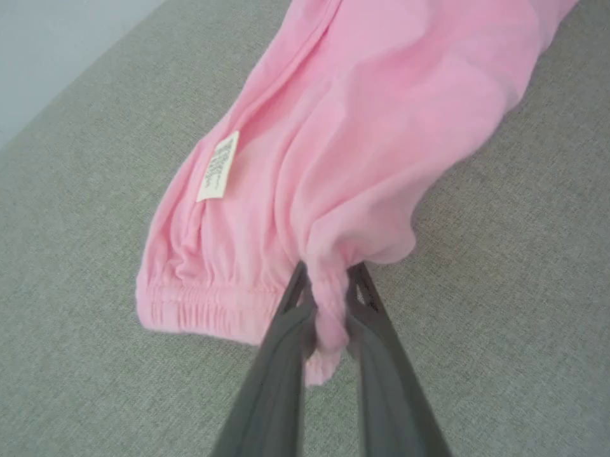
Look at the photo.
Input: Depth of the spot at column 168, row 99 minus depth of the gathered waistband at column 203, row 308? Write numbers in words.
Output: Ten centimetres.
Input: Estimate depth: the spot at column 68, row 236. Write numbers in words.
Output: Twenty-one centimetres.
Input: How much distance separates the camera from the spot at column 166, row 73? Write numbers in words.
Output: Twenty-six centimetres.
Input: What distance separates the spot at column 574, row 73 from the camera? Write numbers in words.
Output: Seventeen centimetres.
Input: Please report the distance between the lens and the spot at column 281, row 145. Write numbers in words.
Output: Fifteen centimetres.
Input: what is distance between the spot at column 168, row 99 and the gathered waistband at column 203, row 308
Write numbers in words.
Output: Eighteen centimetres.
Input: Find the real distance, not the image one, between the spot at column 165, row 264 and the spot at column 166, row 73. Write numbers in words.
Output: Eighteen centimetres.
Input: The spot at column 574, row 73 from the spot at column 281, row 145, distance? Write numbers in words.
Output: Nineteen centimetres.
